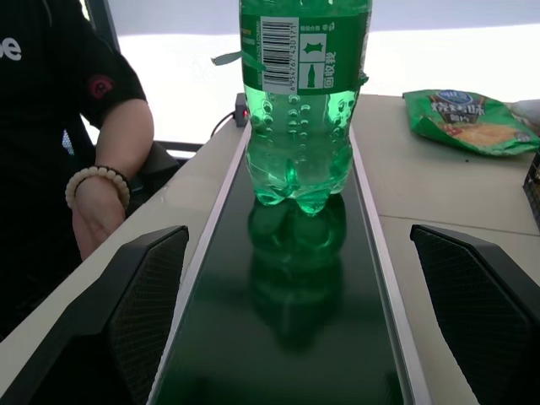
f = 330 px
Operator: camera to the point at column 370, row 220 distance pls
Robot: 0.191 m.
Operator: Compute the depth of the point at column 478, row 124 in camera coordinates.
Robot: 0.426 m.
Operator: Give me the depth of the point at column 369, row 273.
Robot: 0.156 m.
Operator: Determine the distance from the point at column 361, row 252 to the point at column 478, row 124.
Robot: 0.365 m.
